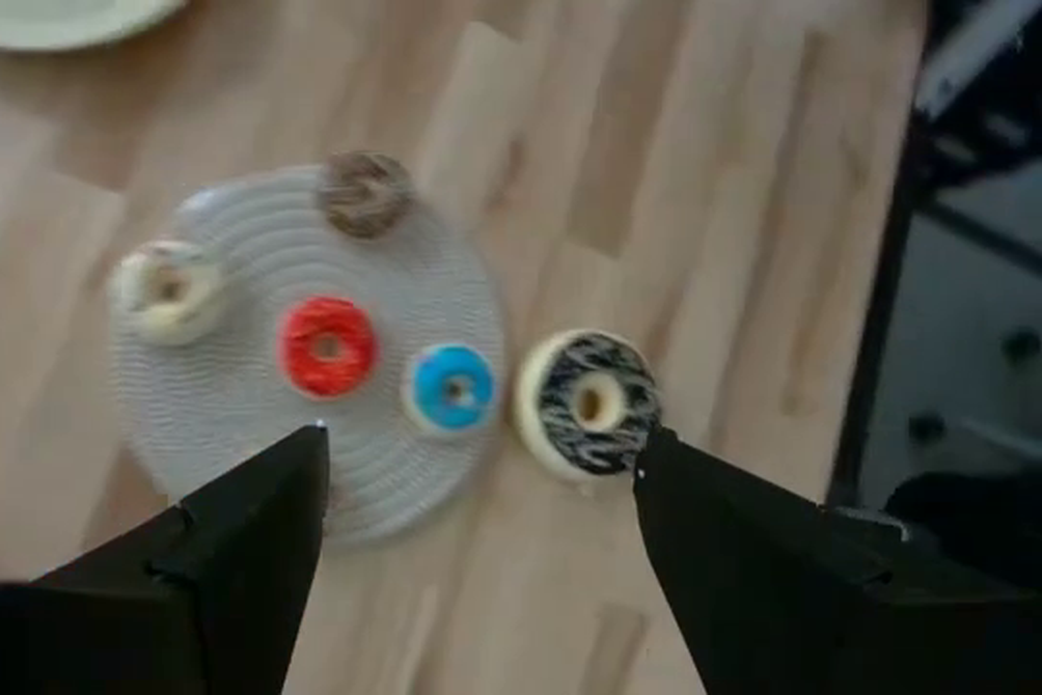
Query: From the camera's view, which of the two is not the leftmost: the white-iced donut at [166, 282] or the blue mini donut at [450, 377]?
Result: the blue mini donut
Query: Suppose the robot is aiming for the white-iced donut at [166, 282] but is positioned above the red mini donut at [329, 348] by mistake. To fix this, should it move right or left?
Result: left
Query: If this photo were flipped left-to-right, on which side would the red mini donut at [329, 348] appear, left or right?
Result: right
